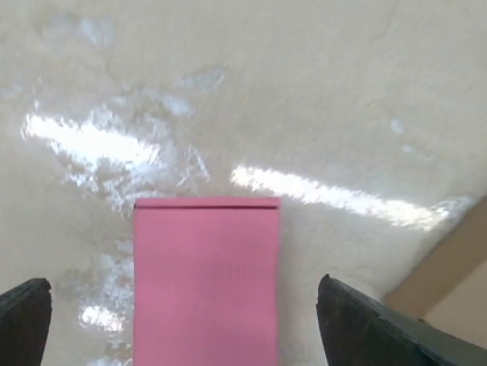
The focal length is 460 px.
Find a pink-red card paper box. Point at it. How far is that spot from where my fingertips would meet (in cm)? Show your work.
Where the fingertips would meet: pixel (181, 288), depth ≈ 14.9 cm
Pink-red card paper box: pixel (204, 250), depth ≈ 25.3 cm
Ahead = object depth - fingertip depth = 25.3 - 14.9 = 10.4 cm
Right of the fingertips ≈ 1.1 cm
Down from the fingertips ≈ -0.9 cm
Straight-line distance = sqrt(ahead^2 + right^2 + down^2) = sqrt(10.4^2 + 1.1^2 + (-0.9)^2) = 10.5 cm
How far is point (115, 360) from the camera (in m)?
0.29
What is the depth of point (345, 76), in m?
0.27
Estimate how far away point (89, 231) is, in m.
0.29
